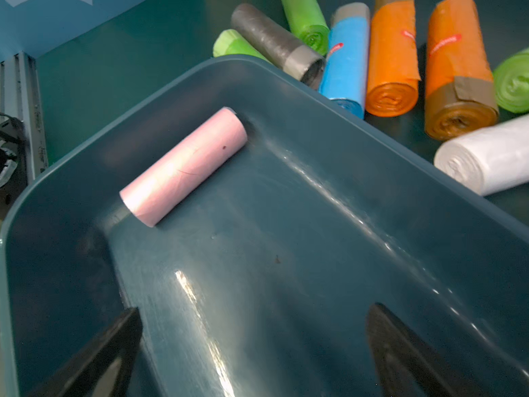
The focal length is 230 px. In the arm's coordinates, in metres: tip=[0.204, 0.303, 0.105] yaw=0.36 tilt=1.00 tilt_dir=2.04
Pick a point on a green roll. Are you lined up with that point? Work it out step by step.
Green roll: pixel (304, 14)
Where the gripper would land if lowered straight down: (269, 331)
Gap right in the picture ≈ 0.060 m
Gap up in the picture ≈ 0.316 m
Picture right, in the arm's axes = (cos(yaw), sin(yaw)) = (cos(0.36), sin(0.36)) = (0.936, 0.352)
Picture up, in the arm's axes = (-sin(yaw), cos(yaw)) = (-0.352, 0.936)
Move = gap right · picture right + gap up · picture up = 0.060 · (0.936, 0.352) + 0.316 · (-0.352, 0.936) = (-0.055, 0.317) m
Target = tip + move = (0.204, 0.303) + (-0.055, 0.317) = (0.149, 0.620) m
Distance to move = √((-0.055)² + 0.317²) = 0.322 m
Lined up (within 0.02 m)? 0.322 ≥ 0.02, so no
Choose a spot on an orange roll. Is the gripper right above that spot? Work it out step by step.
Orange roll: pixel (392, 88)
Where the gripper would land if lowered straight down: (269, 331)
Gap right in the picture ≈ 0.129 m
Gap up in the picture ≈ 0.190 m
Picture right, in the arm's axes = (cos(yaw), sin(yaw)) = (cos(0.36), sin(0.36)) = (0.936, 0.352)
Picture up, in the arm's axes = (-sin(yaw), cos(yaw)) = (-0.352, 0.936)
Move = gap right · picture right + gap up · picture up = 0.129 · (0.936, 0.352) + 0.190 · (-0.352, 0.936) = (0.054, 0.223) m
Target = tip + move = (0.204, 0.303) + (0.054, 0.223) = (0.258, 0.526) m
Distance to move = √(0.054² + 0.223²) = 0.229 m
Lined up (within 0.02 m)? 0.229 ≥ 0.02, so no
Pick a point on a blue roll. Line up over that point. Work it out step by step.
Blue roll: pixel (342, 87)
Where the gripper would land if lowered straight down: (269, 331)
Gap right in the picture ≈ 0.083 m
Gap up in the picture ≈ 0.192 m
Picture right, in the arm's axes = (cos(yaw), sin(yaw)) = (cos(0.36), sin(0.36)) = (0.936, 0.352)
Picture up, in the arm's axes = (-sin(yaw), cos(yaw)) = (-0.352, 0.936)
Move = gap right · picture right + gap up · picture up = 0.083 · (0.936, 0.352) + 0.192 · (-0.352, 0.936) = (0.010, 0.209) m
Target = tip + move = (0.204, 0.303) + (0.010, 0.209) = (0.214, 0.512) m
Distance to move = √(0.010² + 0.209²) = 0.209 m
Already lined up (within 0.02 m)? 0.209 ≥ 0.02, so no
